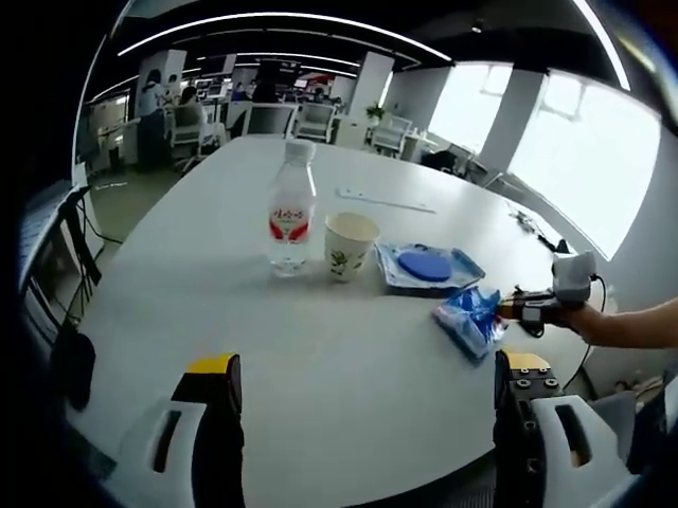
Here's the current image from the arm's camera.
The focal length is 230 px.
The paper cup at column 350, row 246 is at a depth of 27.1 cm.
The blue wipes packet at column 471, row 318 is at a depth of 28.7 cm.
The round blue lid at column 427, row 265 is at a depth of 38.2 cm.
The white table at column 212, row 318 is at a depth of 21.3 cm.
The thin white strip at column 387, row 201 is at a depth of 58.9 cm.
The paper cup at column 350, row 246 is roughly 5.9 cm across.
